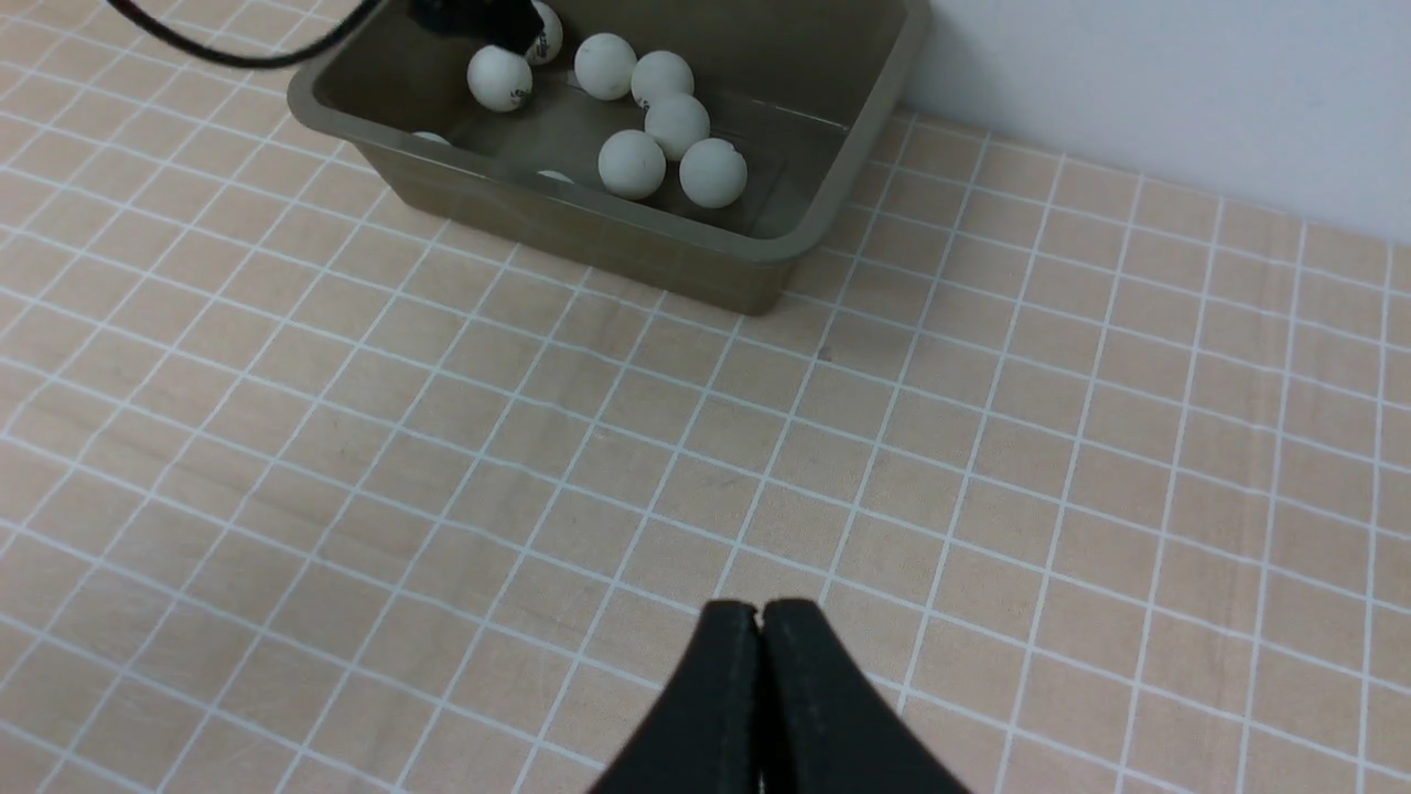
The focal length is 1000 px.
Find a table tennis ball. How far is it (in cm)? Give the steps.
Pixel: (712, 163)
Endpoints: (713, 139), (713, 207)
Span in the image = 207 - 139 = 68 px
Physical span ≈ 3.9 cm
Distance = focal length · physical span / span in the image = 1000 · 3.9 / 68 = 57.4 cm
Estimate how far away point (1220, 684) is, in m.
0.448
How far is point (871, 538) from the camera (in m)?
0.488
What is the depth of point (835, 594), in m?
0.473
